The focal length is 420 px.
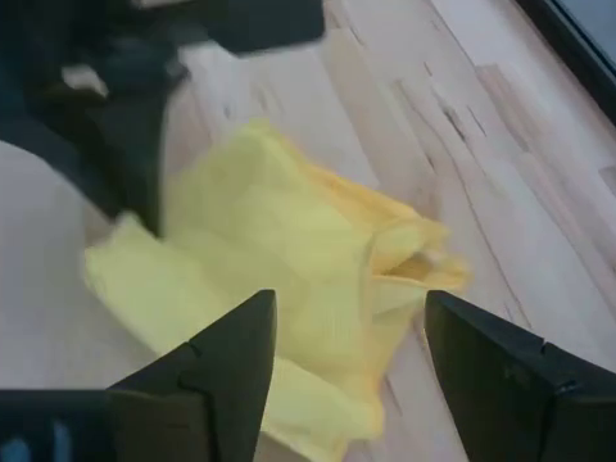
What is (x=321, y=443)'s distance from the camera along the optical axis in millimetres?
168

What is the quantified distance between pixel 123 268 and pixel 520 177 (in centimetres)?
26.5

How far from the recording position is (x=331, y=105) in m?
0.30

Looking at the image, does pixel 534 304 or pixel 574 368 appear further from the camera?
pixel 534 304

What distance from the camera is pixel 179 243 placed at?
20.7 centimetres

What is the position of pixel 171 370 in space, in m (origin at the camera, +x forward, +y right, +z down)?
(0.064, -0.021, 0.021)

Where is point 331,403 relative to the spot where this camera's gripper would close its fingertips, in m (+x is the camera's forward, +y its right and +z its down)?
(0.057, -0.002, 0.050)

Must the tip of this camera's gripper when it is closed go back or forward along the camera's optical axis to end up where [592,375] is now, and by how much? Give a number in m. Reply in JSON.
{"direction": "back", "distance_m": 0.048}

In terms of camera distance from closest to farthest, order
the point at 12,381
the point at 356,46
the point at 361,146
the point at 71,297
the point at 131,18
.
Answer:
the point at 131,18 < the point at 12,381 < the point at 71,297 < the point at 361,146 < the point at 356,46

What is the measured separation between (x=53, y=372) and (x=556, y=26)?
0.46 meters

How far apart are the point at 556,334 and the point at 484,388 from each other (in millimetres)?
206

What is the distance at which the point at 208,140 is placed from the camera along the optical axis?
26.5cm

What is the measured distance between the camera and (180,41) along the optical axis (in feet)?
0.47

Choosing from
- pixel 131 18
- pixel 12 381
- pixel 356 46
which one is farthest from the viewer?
pixel 356 46

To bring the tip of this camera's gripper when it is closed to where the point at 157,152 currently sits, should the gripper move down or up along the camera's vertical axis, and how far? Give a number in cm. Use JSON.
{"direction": "up", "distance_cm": 5.2}

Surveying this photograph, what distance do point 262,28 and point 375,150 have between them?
0.16 m

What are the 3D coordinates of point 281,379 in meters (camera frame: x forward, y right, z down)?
(0.165, -0.010, 0.059)

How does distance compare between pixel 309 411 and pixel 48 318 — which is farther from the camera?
pixel 48 318

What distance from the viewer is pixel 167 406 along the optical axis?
45 mm

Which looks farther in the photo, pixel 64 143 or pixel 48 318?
pixel 48 318

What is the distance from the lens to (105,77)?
0.490ft

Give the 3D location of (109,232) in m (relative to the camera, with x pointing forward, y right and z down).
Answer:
(0.226, -0.107, 0.001)

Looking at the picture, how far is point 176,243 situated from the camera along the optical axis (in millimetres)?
206

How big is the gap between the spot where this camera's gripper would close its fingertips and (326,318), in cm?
9.5

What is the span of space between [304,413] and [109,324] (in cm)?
10.7

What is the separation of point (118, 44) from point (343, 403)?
0.16 metres

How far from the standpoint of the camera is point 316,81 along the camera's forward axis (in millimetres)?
306
